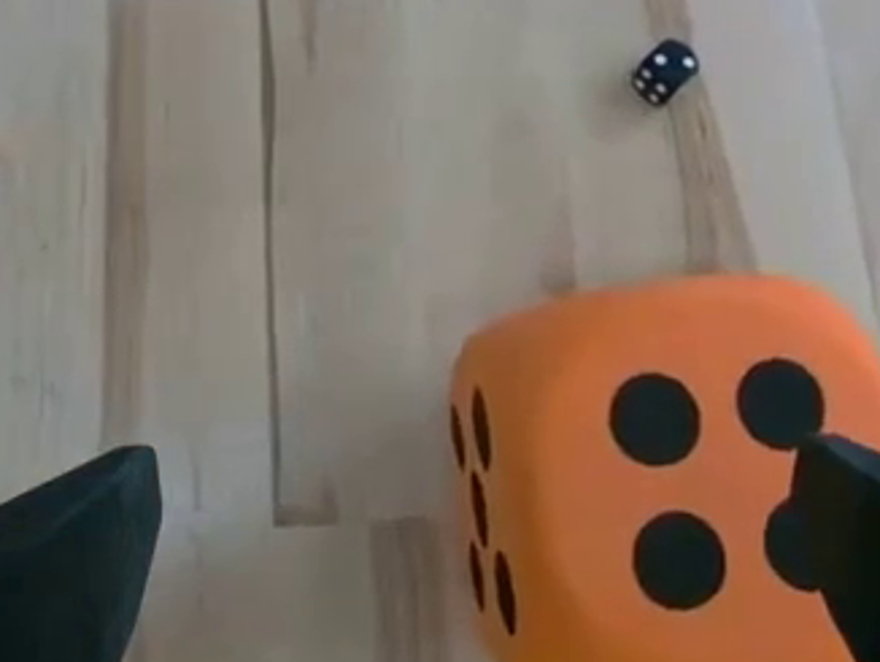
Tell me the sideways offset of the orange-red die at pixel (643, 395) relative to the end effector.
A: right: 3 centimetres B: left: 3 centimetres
A
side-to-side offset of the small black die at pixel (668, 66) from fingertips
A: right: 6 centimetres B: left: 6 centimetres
A
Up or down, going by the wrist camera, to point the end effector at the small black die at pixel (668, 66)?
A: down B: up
B
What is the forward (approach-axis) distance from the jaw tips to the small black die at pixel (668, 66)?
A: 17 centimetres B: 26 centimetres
A
